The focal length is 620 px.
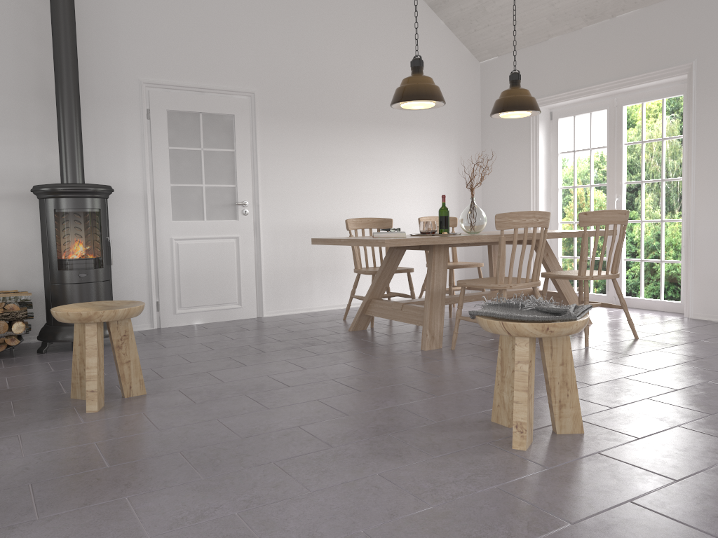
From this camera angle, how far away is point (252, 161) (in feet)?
18.7

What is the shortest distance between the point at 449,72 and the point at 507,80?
2.06ft

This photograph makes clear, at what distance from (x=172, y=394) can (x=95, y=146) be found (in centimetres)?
268

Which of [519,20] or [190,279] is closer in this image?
[190,279]

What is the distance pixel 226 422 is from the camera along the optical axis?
8.92 ft

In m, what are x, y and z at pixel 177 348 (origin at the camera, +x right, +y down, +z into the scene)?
(-1.29, 0.56, 4.41)

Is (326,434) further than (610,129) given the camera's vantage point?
No

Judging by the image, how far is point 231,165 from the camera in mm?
5605

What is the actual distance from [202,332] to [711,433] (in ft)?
12.2

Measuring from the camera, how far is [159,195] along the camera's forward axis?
5.26 metres

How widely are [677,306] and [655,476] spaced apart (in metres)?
3.87

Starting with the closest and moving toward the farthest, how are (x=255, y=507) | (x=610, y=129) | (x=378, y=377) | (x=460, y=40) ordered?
(x=255, y=507) < (x=378, y=377) < (x=610, y=129) < (x=460, y=40)

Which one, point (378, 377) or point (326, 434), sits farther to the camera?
point (378, 377)

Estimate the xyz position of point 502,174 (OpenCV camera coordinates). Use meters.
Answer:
(1.58, -1.05, 6.87)

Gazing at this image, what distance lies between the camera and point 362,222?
553cm

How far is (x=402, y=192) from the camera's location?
6.58 meters

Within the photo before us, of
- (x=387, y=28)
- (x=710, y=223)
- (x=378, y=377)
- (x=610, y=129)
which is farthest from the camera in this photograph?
(x=387, y=28)

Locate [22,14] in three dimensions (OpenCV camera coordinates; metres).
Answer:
(-2.53, -1.91, 4.66)

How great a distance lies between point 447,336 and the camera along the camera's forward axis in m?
4.60

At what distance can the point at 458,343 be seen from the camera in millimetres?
4324

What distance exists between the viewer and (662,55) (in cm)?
522

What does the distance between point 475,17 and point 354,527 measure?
5.89 meters

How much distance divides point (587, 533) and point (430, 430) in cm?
92
